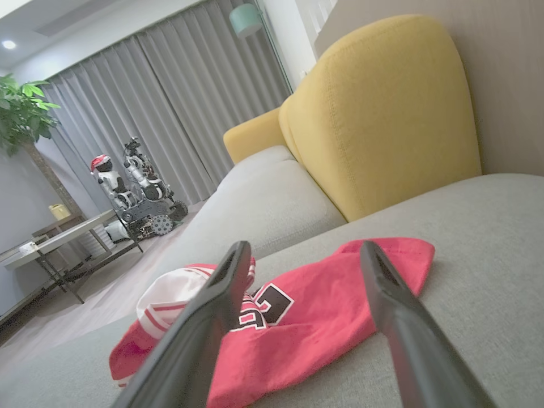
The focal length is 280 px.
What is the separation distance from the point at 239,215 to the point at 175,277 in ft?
1.698

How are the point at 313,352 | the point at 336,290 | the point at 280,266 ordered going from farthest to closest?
1. the point at 280,266
2. the point at 336,290
3. the point at 313,352

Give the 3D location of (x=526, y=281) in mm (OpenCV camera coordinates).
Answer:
(221, 66, 213)

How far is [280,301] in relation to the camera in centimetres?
29.1

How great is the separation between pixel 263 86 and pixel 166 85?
3.807 ft

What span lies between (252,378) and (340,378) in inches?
2.82

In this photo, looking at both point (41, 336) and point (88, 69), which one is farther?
point (88, 69)

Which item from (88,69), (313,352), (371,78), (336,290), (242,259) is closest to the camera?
(242,259)

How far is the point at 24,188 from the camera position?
3038 mm

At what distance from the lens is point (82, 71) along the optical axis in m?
3.588

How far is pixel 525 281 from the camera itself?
0.699 feet

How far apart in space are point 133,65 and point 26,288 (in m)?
2.642

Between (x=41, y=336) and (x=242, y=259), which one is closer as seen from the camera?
(x=242, y=259)

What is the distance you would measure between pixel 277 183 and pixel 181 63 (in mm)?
3116

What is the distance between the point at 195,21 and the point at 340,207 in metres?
3.595

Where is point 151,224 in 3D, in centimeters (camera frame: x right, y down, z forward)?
(-121.3, 21.7, 296.9)

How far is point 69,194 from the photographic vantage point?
3.559 meters

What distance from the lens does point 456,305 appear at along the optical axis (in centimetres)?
22.2

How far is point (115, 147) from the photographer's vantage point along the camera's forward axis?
379.8 centimetres

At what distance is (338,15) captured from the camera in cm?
115.8

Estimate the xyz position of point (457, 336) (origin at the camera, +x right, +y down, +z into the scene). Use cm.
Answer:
(14.7, 10.5, 19.8)

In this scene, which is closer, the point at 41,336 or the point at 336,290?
the point at 336,290

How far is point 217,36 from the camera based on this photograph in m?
3.477
